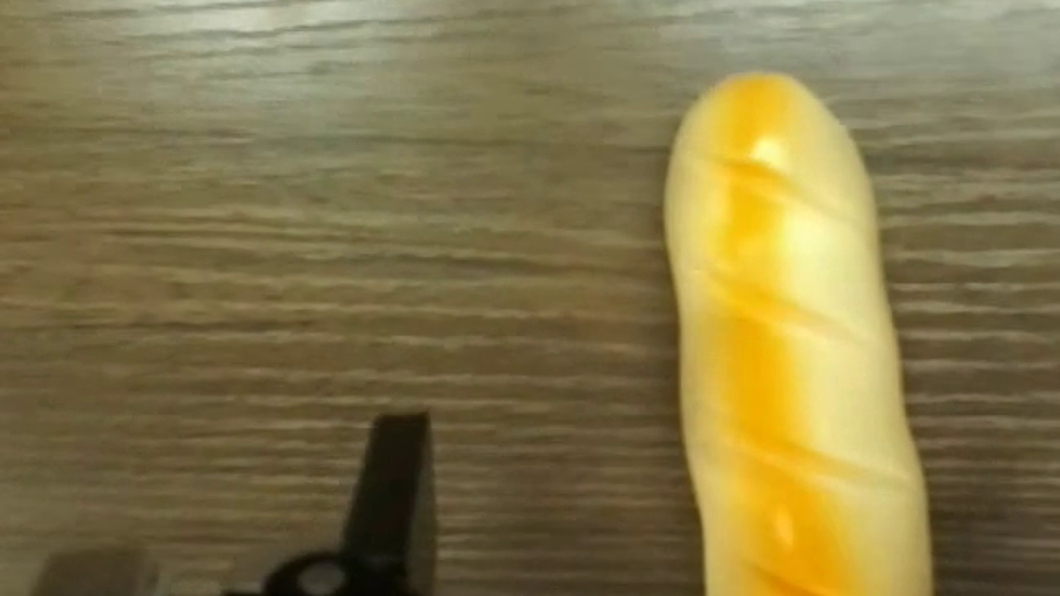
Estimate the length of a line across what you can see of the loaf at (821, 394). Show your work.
Physical size ≈ 3.5 cm
Edges: (681, 414), (902, 384)
Size in the image = √((902 - 681)² + (414 - 384)²) = 223 px
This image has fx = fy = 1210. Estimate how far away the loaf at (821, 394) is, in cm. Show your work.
Depth = focal length × physical size / size in the image = 1210 × 3.5 / 223 = 19.0 cm
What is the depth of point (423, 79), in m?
0.208
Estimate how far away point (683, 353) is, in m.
0.196
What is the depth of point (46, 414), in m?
0.219
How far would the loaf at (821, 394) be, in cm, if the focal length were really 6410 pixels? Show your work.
Depth = focal length × physical size / size in the image = 6410 × 3.5 / 223 = 100.6 cm
